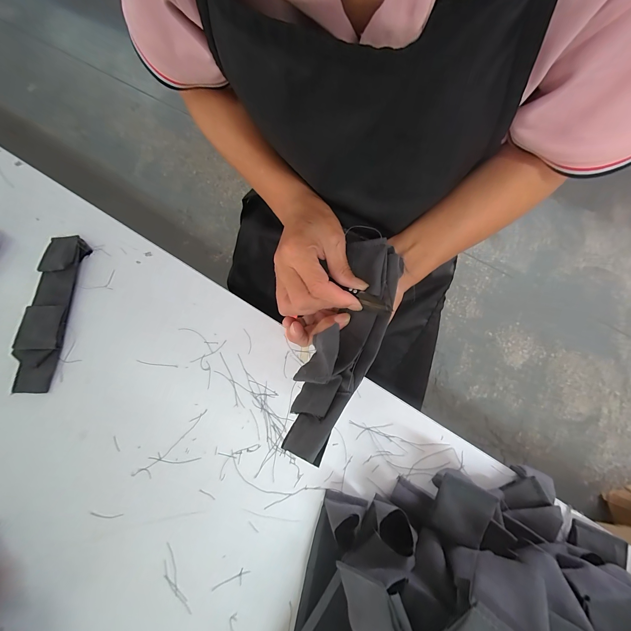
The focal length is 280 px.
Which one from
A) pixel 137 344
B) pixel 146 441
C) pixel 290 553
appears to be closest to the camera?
pixel 290 553

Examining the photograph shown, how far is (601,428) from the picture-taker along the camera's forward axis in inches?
41.92

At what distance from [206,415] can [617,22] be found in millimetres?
425

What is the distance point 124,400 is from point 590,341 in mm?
1591

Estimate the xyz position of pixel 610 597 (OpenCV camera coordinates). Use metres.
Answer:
(0.205, 0.196, 0.195)

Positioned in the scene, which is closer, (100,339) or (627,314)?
(100,339)

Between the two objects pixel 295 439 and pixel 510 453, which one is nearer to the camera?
pixel 295 439

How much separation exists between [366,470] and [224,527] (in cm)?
15.8

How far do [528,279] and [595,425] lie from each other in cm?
62.7

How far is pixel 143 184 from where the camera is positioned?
127.4 cm

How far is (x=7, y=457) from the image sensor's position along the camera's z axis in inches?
12.38

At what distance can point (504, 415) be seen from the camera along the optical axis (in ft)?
3.481

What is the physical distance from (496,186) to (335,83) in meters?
0.187

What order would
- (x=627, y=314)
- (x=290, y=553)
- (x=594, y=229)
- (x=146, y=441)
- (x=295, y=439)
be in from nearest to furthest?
(x=295, y=439) < (x=290, y=553) < (x=146, y=441) < (x=627, y=314) < (x=594, y=229)

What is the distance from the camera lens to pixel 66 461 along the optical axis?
31.3 cm

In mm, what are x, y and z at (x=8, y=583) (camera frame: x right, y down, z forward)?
(-307, 267, 280)

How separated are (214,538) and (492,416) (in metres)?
1.097

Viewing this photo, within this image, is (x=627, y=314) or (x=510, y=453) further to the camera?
(x=627, y=314)

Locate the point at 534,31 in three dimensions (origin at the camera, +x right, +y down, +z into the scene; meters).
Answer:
(0.114, -0.148, 0.146)

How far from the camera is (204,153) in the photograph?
134.5 cm

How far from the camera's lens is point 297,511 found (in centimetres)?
29.3

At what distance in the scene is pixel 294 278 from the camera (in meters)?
0.232

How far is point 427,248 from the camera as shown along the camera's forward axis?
269 millimetres
